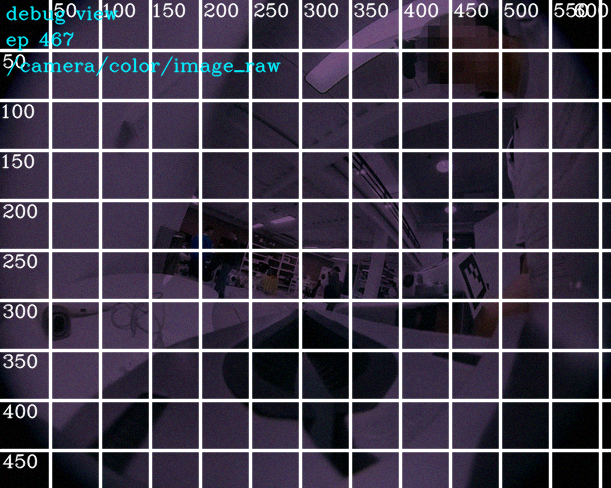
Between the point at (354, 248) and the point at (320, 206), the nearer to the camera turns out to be the point at (320, 206).
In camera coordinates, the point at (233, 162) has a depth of 237 cm.
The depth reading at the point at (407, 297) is 14 cm.
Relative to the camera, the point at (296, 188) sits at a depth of 286 cm.
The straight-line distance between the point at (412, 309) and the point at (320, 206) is 343 cm.
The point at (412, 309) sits 9 cm from the camera.
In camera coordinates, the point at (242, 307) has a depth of 323 cm.
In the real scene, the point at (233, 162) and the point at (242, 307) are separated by 327 cm, point to point.
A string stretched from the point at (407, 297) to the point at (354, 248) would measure 461 cm.
